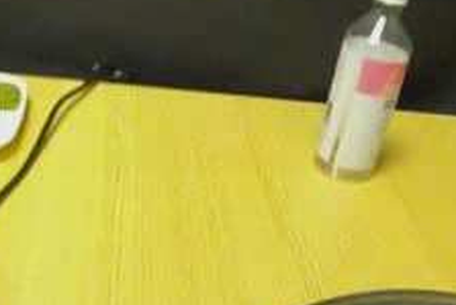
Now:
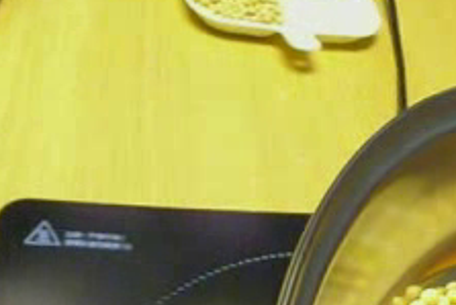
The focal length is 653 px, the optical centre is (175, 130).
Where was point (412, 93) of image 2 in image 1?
[23, 205]
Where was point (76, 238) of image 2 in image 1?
out of view
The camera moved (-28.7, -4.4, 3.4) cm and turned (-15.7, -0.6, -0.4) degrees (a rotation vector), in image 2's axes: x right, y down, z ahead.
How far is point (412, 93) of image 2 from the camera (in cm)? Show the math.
In image 1: (23, 205)
Lens distortion: too large to triangulate
Depth by eye ≈ 43.7 cm
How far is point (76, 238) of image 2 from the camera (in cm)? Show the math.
In image 1: out of view, so can't triangulate
Depth by eye ≈ 25.7 cm
